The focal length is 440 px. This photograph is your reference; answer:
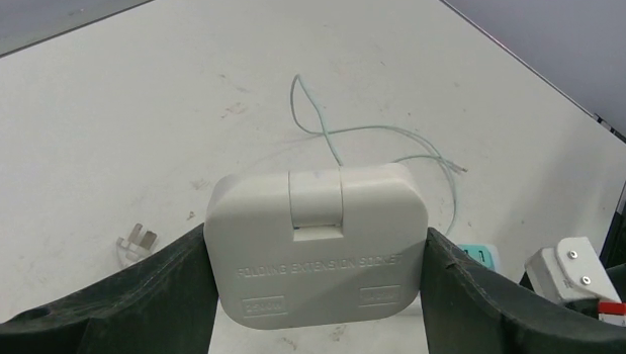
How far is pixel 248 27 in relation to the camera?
64.7 cm

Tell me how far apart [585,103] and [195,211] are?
783mm

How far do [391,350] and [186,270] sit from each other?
383 mm

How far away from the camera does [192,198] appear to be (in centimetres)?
47.5

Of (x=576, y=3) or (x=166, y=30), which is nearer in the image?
(x=166, y=30)

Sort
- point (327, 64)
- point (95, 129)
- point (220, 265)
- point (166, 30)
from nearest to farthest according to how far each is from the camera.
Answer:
point (220, 265)
point (95, 129)
point (166, 30)
point (327, 64)

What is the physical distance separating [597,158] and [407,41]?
377mm

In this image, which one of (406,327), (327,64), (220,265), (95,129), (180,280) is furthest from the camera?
(327,64)

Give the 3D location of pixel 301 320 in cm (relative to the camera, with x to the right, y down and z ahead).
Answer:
(-0.3, 4.6, 13.9)

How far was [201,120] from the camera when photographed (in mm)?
534

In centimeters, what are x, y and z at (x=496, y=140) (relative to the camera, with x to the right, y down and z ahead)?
(28.3, -5.7, 66.3)

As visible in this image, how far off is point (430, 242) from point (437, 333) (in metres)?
0.025

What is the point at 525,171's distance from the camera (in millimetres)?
644

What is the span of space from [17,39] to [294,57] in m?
0.340

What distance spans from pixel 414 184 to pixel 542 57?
2.865ft

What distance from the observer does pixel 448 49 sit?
29.97 inches

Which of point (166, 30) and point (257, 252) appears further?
point (166, 30)

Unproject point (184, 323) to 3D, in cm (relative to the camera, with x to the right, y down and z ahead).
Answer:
(-3.2, 3.6, 10.9)

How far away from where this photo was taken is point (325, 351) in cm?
42.4

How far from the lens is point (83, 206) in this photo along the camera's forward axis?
1.443 feet

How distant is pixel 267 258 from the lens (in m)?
0.126

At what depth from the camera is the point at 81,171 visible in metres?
0.459

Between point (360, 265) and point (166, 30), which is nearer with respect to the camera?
point (360, 265)
